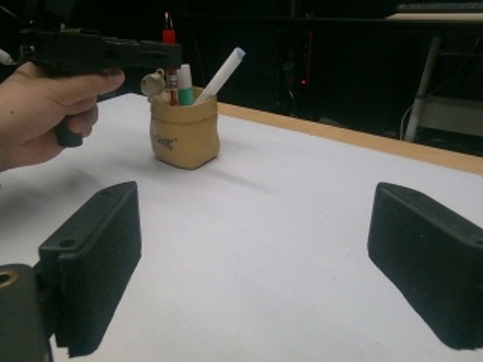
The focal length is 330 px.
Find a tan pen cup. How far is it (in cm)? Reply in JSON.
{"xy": [184, 133], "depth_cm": 36.0}
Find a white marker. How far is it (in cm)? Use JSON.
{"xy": [233, 61], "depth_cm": 33.5}
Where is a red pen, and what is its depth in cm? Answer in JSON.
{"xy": [168, 39], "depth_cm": 33.7}
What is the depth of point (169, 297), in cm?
22.4
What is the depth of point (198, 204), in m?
0.32
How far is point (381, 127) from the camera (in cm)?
172.0
